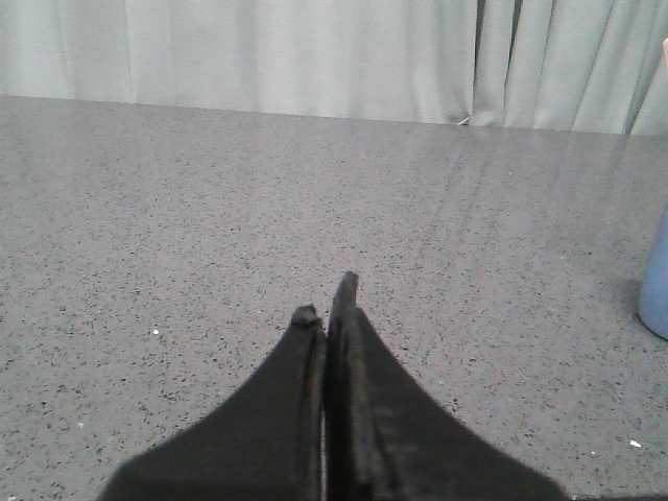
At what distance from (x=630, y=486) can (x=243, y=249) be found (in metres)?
0.319

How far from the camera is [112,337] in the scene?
13.53 inches

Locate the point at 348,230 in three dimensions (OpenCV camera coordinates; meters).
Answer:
(0.013, 0.003, 0.498)

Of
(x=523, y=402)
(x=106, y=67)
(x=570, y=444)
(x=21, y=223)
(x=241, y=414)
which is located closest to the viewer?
(x=241, y=414)

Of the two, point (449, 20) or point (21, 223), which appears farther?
point (449, 20)

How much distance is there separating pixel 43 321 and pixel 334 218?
26.9 cm

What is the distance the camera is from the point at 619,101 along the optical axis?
0.854m

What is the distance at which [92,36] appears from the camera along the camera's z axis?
0.729 meters

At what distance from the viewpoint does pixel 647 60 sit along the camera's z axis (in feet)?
2.699

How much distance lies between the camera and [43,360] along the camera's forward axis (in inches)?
12.64

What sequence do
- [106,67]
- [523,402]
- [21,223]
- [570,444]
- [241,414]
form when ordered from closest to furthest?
[241,414], [570,444], [523,402], [21,223], [106,67]

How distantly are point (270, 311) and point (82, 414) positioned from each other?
0.137 meters

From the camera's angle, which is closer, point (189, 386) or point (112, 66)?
point (189, 386)

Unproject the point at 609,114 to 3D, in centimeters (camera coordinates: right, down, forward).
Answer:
(45.8, -18.9, 86.3)

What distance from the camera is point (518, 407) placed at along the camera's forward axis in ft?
1.050

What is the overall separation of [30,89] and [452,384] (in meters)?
0.747

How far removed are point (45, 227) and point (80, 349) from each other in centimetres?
17.5

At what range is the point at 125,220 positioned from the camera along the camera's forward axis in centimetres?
47.8

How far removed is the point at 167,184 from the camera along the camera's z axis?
55.3 cm

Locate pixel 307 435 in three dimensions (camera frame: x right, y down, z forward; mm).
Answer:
(-4, 28, 69)

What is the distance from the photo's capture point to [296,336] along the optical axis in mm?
100

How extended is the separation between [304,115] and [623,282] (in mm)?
517

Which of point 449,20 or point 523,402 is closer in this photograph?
point 523,402
